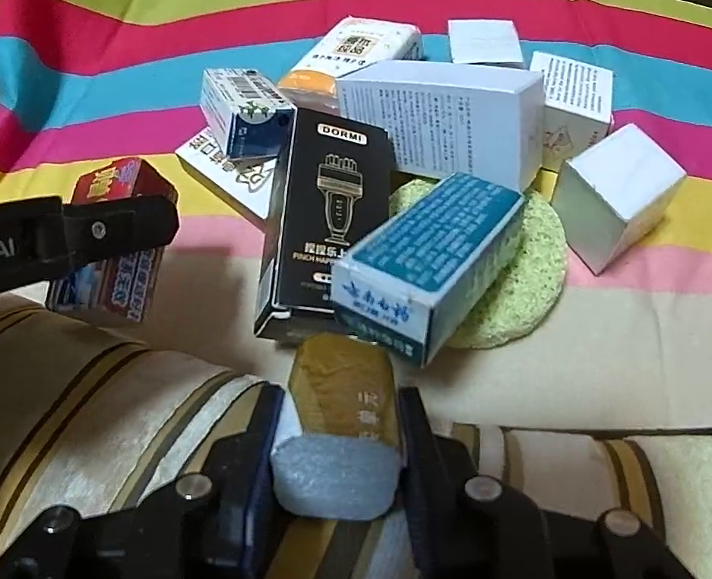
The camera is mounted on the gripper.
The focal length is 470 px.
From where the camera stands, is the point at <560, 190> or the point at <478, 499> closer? the point at <478, 499>
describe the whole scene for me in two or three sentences a bunch of small cardboard boxes, some white and some printed, are piled on a brightly striped cloth along with a round pale green sponge. a black gripper reaches in from the bottom of the view, over a beige and brown striped fabric.
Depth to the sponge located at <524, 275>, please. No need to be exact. 7 inches
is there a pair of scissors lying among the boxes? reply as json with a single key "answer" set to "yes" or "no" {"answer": "no"}
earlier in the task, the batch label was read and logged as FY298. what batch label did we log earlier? the batch label logged earlier was FY298.
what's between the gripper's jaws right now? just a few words a brownish object with a silvery-grey end
